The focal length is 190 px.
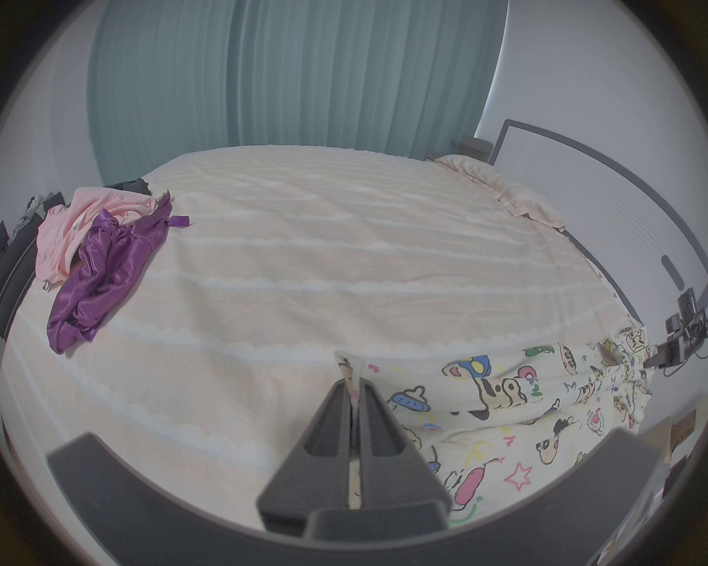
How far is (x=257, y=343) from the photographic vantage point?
0.485 feet

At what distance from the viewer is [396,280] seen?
22.2 cm

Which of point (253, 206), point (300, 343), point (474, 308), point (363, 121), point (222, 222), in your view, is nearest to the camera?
point (300, 343)

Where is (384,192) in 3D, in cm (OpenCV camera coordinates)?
(7.6, -21.9, 42.9)

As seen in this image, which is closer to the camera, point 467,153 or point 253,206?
point 253,206

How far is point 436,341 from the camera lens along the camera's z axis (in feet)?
0.557

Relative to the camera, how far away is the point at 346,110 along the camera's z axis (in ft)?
3.180

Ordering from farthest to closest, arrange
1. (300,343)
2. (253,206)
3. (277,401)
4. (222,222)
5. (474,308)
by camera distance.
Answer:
(253,206) → (222,222) → (474,308) → (300,343) → (277,401)

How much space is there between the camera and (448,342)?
0.558 feet

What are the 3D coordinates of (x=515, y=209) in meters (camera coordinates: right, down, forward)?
(0.606, -0.272, 0.546)

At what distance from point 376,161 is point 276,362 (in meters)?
0.845

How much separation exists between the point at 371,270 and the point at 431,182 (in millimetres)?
575

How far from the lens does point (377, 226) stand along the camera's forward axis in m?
0.307

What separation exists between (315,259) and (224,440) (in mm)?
199

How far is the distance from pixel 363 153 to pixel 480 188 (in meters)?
0.581

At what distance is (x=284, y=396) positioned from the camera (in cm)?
12.1

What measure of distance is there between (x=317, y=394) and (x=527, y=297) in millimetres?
328

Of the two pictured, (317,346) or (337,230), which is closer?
(317,346)

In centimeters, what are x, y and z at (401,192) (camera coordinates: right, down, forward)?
(12.5, -22.8, 44.8)

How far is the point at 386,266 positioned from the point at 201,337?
0.214 meters

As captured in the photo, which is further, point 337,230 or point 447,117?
point 447,117

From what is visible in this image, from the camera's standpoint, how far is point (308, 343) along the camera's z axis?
15.4 centimetres

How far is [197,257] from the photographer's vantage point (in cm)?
20.7
